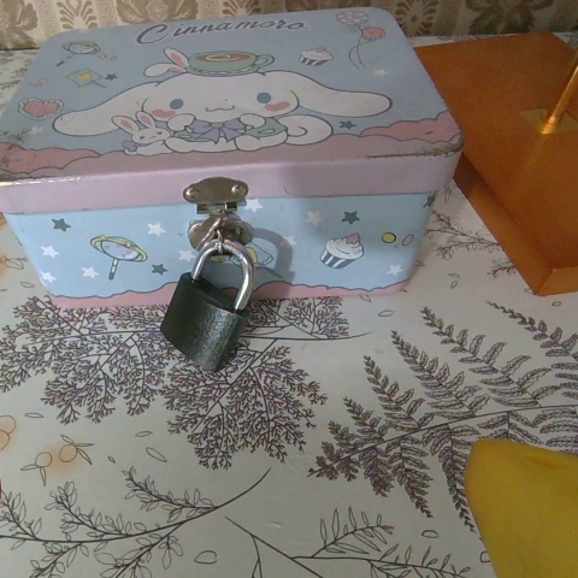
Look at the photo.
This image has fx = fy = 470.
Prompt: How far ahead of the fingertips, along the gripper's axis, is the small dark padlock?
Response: Roughly 9.0 cm ahead of the tips.

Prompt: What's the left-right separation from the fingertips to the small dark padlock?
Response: 0.9 cm left to line up with the small dark padlock.

